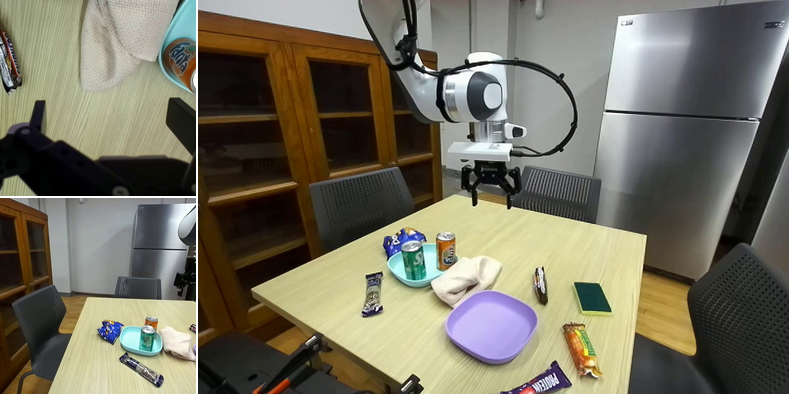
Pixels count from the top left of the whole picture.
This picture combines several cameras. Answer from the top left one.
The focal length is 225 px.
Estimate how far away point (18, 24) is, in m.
0.363
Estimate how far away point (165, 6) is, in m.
0.297
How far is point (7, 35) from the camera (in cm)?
37.0
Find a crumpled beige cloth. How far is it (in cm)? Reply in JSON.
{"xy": [127, 26], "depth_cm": 29.4}
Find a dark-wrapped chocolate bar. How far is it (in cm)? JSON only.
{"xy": [2, 55], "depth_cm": 36.1}
